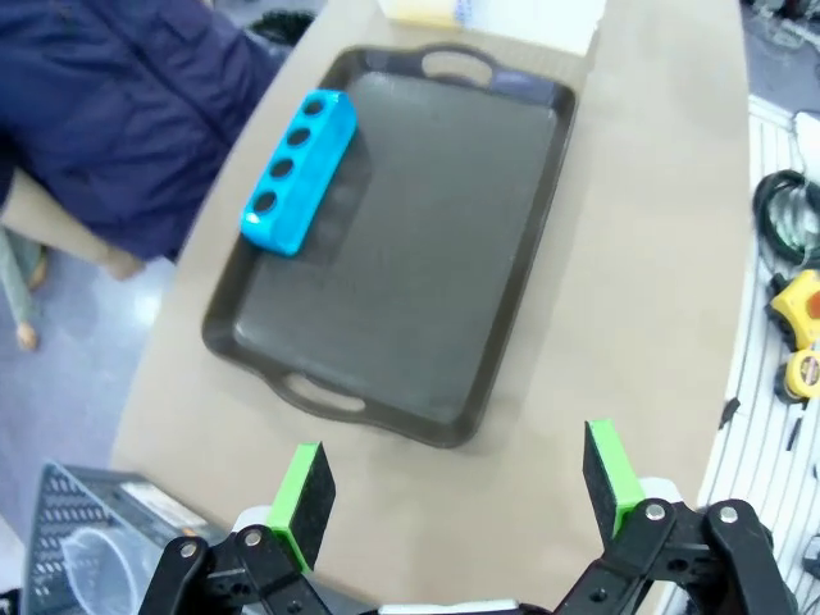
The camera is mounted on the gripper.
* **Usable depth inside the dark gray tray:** 1.0 in
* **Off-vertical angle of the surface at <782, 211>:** 87°
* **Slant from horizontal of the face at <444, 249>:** 0°
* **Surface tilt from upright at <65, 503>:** 2°
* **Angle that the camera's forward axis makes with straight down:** 17°
